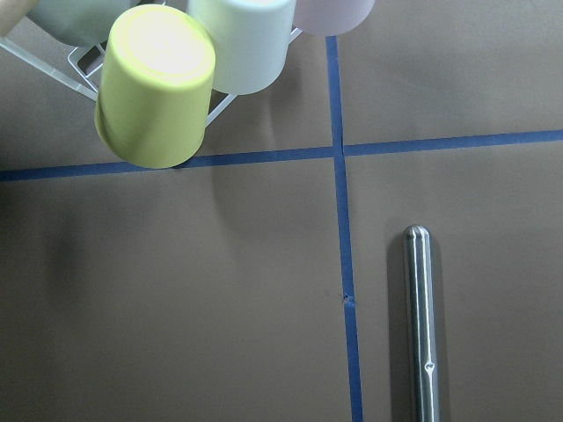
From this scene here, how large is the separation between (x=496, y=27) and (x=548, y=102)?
8.1 cm

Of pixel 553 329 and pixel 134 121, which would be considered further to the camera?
pixel 553 329

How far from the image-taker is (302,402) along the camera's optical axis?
0.37 m

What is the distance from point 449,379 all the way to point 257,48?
31.7 centimetres

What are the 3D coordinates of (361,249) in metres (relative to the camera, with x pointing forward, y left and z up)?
(0.366, -0.072, -0.032)

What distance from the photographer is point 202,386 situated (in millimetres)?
369

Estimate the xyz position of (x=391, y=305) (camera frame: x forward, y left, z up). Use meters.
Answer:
(0.364, -0.098, -0.082)

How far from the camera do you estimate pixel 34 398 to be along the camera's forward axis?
374 mm

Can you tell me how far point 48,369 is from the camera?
37.4cm

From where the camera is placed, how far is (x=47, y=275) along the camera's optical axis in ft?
1.23

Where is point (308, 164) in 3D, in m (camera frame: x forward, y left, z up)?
(0.368, -0.024, 0.044)

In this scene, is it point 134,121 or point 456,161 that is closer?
point 134,121

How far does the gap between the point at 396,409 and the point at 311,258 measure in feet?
0.50

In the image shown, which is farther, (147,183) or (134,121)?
(147,183)

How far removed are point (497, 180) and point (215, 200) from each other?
25.1 cm

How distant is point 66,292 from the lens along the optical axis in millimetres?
374

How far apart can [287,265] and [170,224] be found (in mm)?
113

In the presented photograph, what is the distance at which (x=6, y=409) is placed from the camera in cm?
37.5

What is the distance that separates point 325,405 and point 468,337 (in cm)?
14.1

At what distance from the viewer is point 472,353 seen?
361 mm

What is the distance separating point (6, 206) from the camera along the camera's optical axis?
37.7 centimetres
